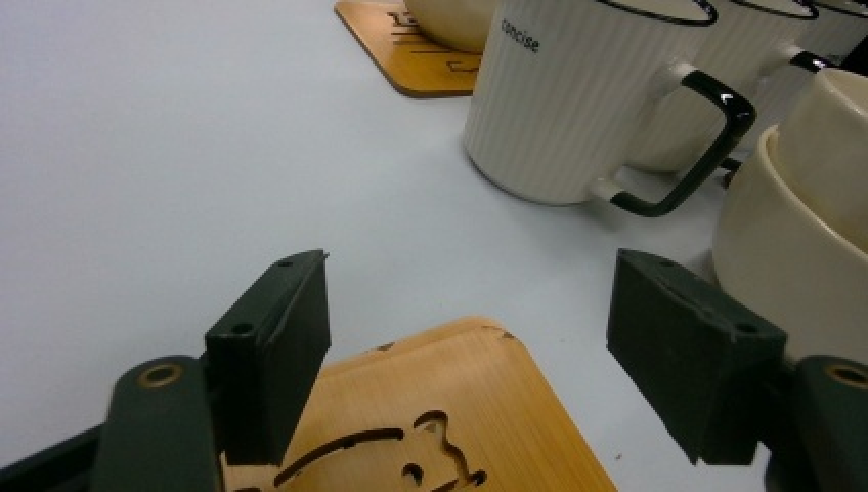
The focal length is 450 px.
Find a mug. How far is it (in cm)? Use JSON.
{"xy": [586, 58], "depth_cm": 17.1}
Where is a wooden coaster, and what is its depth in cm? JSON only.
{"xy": [435, 415], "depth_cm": 13.4}
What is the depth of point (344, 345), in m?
0.153
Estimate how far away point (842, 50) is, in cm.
26.5
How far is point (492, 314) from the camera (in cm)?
17.5
